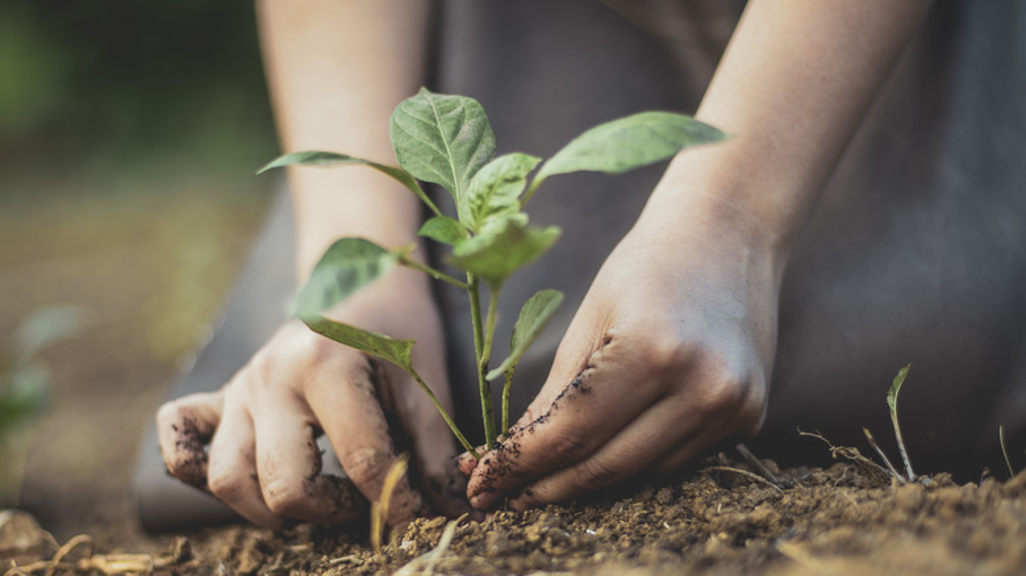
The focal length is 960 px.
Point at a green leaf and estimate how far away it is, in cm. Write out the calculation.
Position in the image: (629, 144)
Edges: (542, 165), (717, 129)
Apparent span = sqrt((717 - 542)^2 + (165 - 129)^2) = 179 px
Actual span: about 5.9 cm
Distance from the camera = focal length * actual span / apparent span = 960 * 5.9 / 179 = 31.6 cm
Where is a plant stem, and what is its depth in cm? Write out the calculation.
Position in the image: (480, 357)
Edges: (471, 274), (491, 449)
Apparent span = sqrt((491 - 471)^2 + (449 - 274)^2) = 176 px
Actual span: about 6.7 cm
Distance from the camera = focal length * actual span / apparent span = 960 * 6.7 / 176 = 36.5 cm
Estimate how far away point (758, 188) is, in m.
0.439
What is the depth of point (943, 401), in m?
0.516
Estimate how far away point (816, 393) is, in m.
0.520
